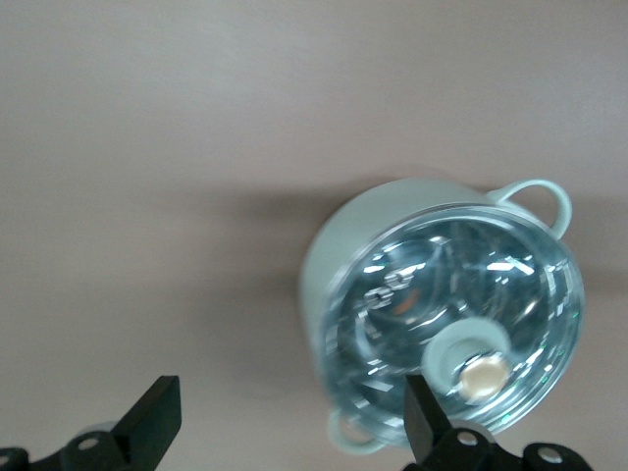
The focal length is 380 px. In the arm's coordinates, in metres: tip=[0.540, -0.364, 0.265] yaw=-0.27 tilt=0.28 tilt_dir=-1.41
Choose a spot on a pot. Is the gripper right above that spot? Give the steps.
Pot: pixel (343, 266)
Going straight down, the gripper lands at: (277, 215)
Error right in the image ~ 0.048 m
Error up in the image ~ -0.006 m
Image right, in the arm's axes = (cos(yaw), sin(yaw)) = (cos(-0.27), sin(-0.27)) = (0.964, -0.267)
Image up, in the arm's axes = (-sin(yaw), cos(yaw)) = (0.267, 0.964)
Move = error right * image right + error up * image up = 0.048 * (0.964, -0.267) + (-0.006) * (0.267, 0.964) = (0.045, -0.019) m
Goal = tip + move = (0.540, -0.364) + (0.045, -0.019) = (0.585, -0.383) m
Distance to move = sqrt(0.045**2 + (-0.019)**2) = 0.049 m
Lined up (within 0.02 m)? 0.049 >= 0.02, so no
